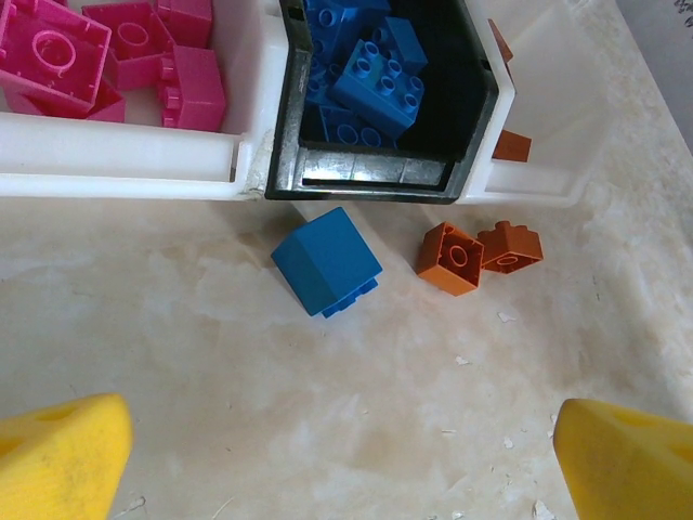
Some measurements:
Operator: Not the length, the width: how wide is the blue lego at (374, 87)? Tell me briefly.
Robot: About 0.047 m across.
Operator: Is the square blue plastic brick at (326, 260) small enough across to fit a 0.07 m opening?
Robot: Yes.
Operator: 0.063 m wide hole, the orange-brown lego at (450, 255) pass or not
Robot: Yes.
Operator: Which is nearest the camera out of the blue lego at (374, 87) and the square blue plastic brick at (326, 260)? Answer in a sentence.
Robot: That would be the square blue plastic brick.
